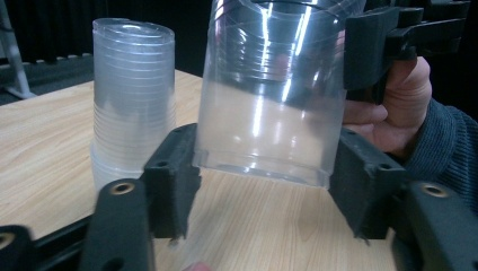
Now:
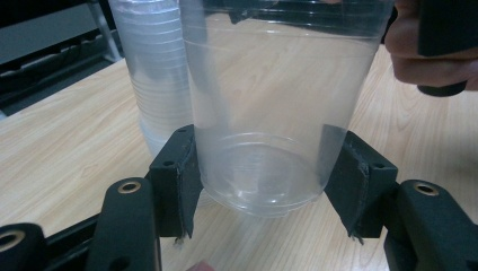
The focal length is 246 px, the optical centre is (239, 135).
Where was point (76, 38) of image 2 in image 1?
out of view
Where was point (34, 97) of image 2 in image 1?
out of view
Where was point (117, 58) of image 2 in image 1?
[26, 93]
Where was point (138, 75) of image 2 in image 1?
[105, 101]
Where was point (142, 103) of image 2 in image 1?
[102, 130]
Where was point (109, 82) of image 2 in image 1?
[32, 115]
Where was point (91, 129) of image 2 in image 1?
[3, 163]
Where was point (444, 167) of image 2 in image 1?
hidden
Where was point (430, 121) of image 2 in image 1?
hidden
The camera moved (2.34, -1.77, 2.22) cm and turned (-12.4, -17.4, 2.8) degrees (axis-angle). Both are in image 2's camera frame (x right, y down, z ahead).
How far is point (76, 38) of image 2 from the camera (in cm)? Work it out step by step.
Match in image 1: out of view, so can't triangulate
Depth: about 180.6 cm
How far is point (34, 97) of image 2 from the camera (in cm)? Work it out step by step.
Match in image 1: out of view, so can't triangulate
Depth: about 142.9 cm
